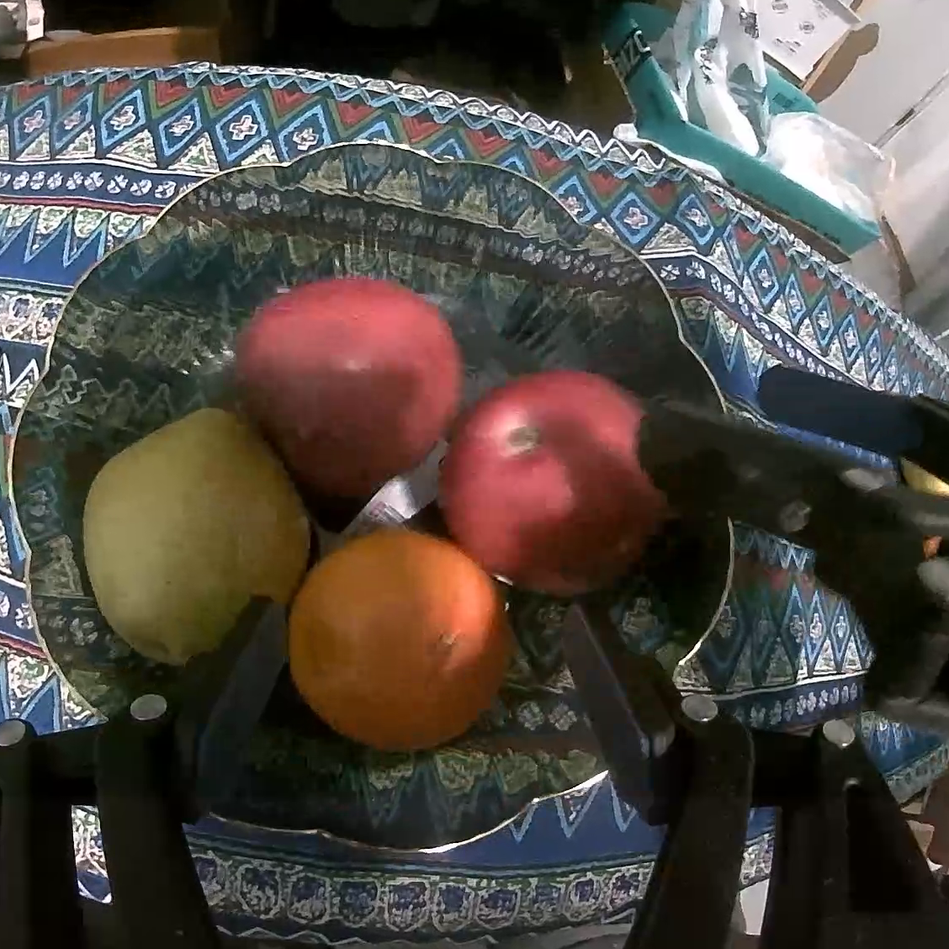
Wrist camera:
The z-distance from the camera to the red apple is 13 cm.
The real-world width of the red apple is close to 6 cm.
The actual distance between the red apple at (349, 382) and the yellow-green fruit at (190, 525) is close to 6 cm.
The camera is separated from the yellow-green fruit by 12 cm.
